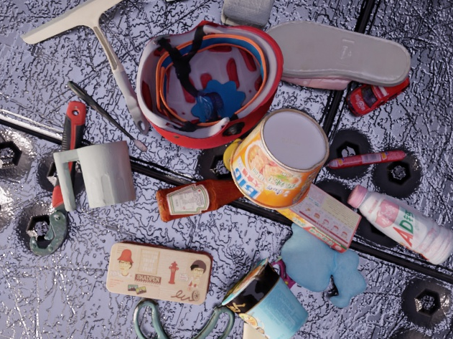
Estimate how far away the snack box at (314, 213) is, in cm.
115.3
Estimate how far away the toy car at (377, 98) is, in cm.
118.3
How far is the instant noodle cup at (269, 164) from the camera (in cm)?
109.6
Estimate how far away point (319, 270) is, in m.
1.128
